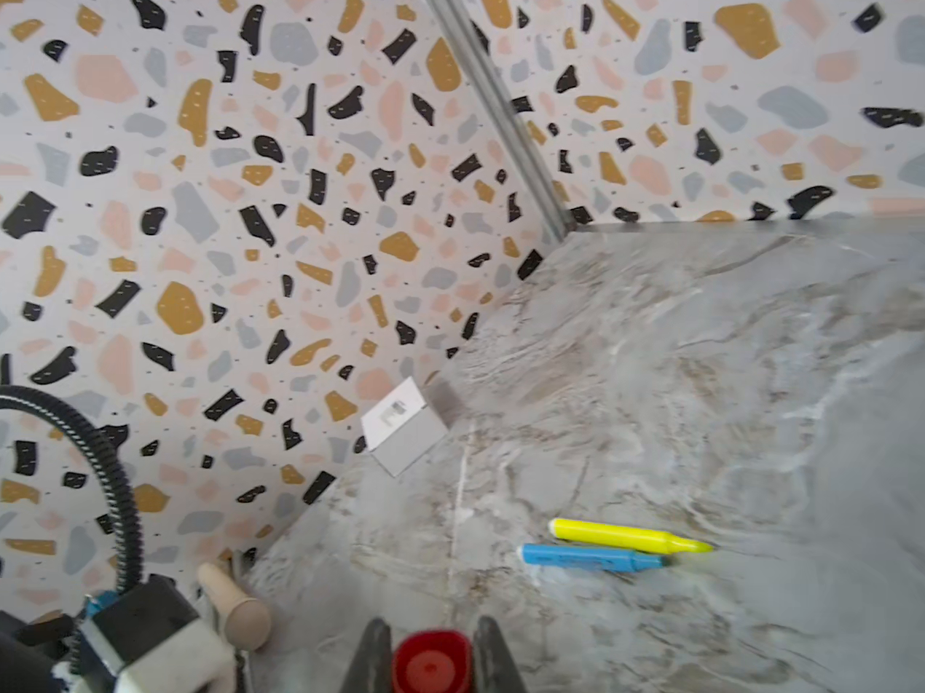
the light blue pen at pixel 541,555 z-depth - 40.1 centimetres.
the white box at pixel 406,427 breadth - 8.8 centimetres.
